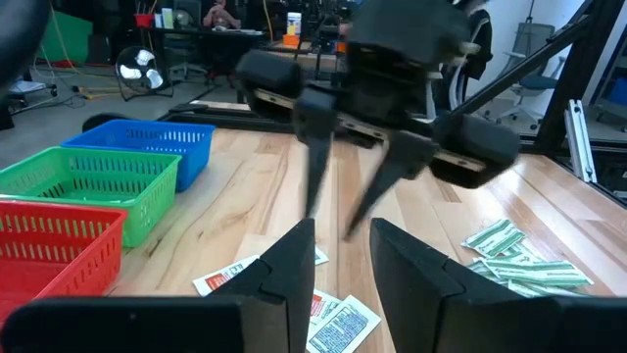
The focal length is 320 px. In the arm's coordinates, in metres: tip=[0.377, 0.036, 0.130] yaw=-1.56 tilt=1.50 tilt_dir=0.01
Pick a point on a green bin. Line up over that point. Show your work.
Green bin: pixel (101, 177)
Spot straight below the gripper: below the image
Offset right in the image ≈ -0.264 m
Offset up in the image ≈ 0.249 m
Image right, in the arm's axes = (cos(yaw), sin(yaw)) = (cos(-1.56), sin(-1.56)) = (0.011, -1.000)
Image up, in the arm's axes = (-sin(yaw), cos(yaw)) = (1.000, 0.011)
Move = offset right * image right + offset up * image up = -0.264 * (0.011, -1.000) + 0.249 * (1.000, 0.011) = (0.246, 0.267) m
Goal = tip + move = (0.377, 0.036) + (0.246, 0.267) = (0.623, 0.303) m
Distance to move = sqrt(0.246^2 + 0.267^2) = 0.363 m
Lined up to begin with (within 0.02 m)? 0.363 >= 0.02, so no
